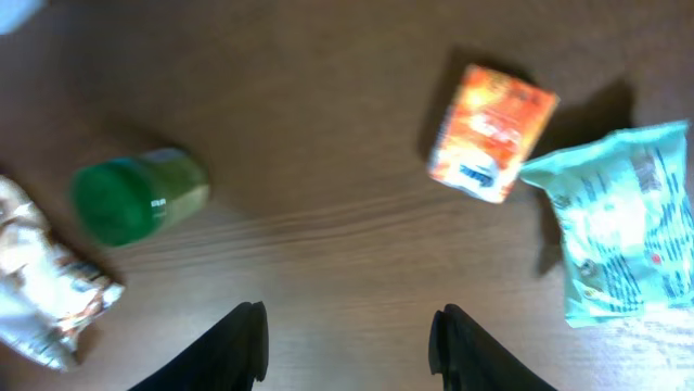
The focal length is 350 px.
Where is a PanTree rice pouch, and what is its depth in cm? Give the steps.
Pixel: (611, 179)
Edges: (602, 139), (635, 315)
Span in the image = sqrt((635 - 602)^2 + (315 - 139)^2) = 179 px
Real span ≈ 11.6 cm
Distance = focal length * real span / span in the image = 350 * 11.6 / 179 = 22.7 cm
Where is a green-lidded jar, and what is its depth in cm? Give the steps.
Pixel: (141, 191)
Edges: (131, 157), (152, 232)
Span in the image = sqrt((152 - 131)^2 + (232 - 157)^2) = 78 px
Real span ≈ 6.3 cm
Distance = focal length * real span / span in the image = 350 * 6.3 / 78 = 28.3 cm
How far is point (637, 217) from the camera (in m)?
0.212
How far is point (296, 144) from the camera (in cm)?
29.3
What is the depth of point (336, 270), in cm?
32.0
